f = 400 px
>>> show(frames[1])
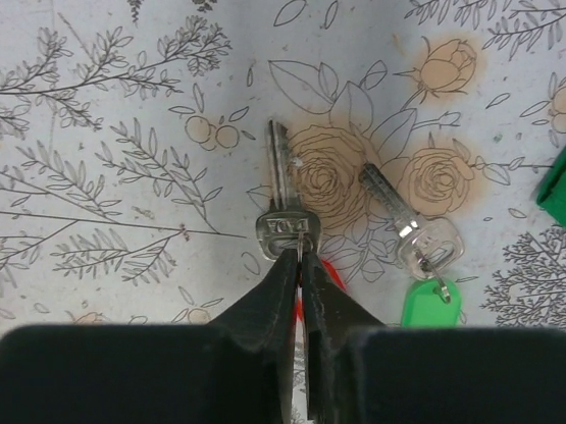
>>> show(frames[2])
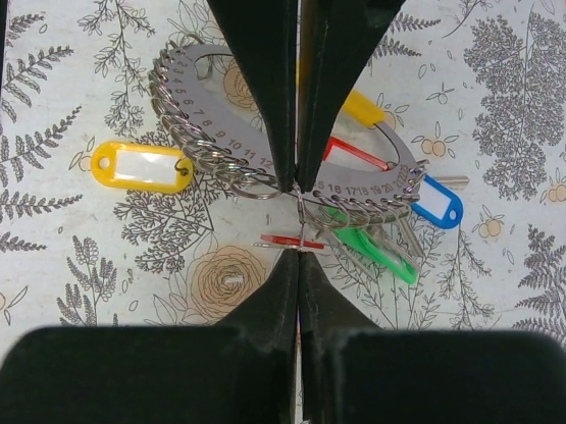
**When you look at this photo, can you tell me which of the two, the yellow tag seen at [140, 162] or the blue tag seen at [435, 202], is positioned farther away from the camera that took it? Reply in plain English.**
Of the yellow tag seen at [140, 162] and the blue tag seen at [435, 202], the one with the larger depth is the blue tag.

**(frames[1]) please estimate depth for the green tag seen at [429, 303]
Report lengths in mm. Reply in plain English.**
The green tag seen at [429, 303] appears at a camera distance of 154 millimeters.

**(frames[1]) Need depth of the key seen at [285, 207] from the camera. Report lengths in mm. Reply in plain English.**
The key seen at [285, 207] has a depth from the camera of 148 millimeters.

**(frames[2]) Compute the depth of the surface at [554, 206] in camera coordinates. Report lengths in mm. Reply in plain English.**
Looking through the camera, the surface at [554, 206] is about 251 millimeters away.

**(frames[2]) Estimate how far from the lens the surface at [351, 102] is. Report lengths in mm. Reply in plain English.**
The camera sees the surface at [351, 102] at a depth of 216 millimeters.

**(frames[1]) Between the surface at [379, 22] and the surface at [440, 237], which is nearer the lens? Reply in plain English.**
Between the surface at [440, 237] and the surface at [379, 22], the one that comes first in depth is the surface at [379, 22].

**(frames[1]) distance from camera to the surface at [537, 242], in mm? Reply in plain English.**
The camera sees the surface at [537, 242] at a depth of 149 millimeters.

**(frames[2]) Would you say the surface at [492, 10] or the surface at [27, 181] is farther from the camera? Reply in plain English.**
Checking the surface at [492, 10] against the surface at [27, 181], the farther from the camera turns out to be the surface at [492, 10].

